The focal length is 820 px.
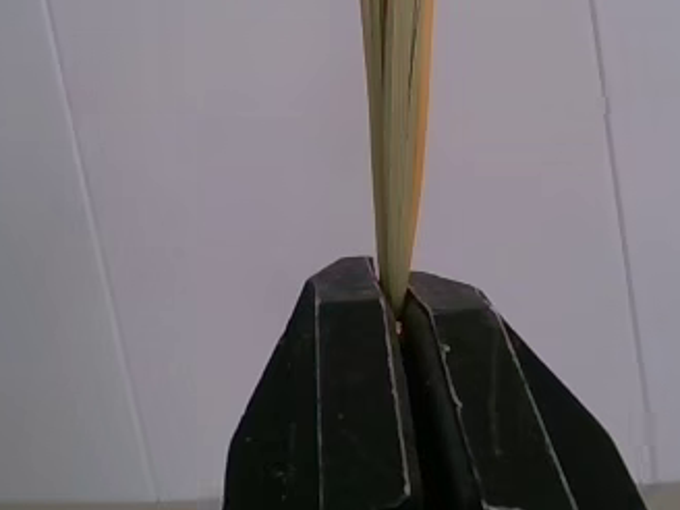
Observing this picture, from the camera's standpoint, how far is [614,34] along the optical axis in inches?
20.74

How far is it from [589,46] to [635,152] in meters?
0.076

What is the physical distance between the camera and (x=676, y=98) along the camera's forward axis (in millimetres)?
529

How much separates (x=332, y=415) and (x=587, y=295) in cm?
52.9

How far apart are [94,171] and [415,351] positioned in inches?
22.67

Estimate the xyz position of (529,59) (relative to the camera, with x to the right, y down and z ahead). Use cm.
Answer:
(12.6, -13.0, 54.1)

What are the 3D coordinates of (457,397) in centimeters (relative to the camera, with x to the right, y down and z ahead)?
(1.0, 1.2, 6.8)

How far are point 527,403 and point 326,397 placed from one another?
1.7 cm

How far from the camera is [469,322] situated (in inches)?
3.03

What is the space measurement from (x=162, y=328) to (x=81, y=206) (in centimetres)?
11.4

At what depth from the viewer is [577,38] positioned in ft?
1.745

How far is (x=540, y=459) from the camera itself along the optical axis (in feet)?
0.211

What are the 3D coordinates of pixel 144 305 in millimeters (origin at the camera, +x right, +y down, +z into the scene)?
(-153, 39, 640)

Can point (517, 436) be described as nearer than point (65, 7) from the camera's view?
Yes

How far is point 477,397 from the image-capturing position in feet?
0.225

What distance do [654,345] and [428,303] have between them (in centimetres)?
52.9

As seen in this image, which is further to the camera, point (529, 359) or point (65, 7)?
point (65, 7)

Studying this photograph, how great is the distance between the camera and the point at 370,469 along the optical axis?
0.062 metres

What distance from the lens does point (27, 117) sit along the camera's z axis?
0.608 metres

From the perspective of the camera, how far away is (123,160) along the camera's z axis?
60.8 cm
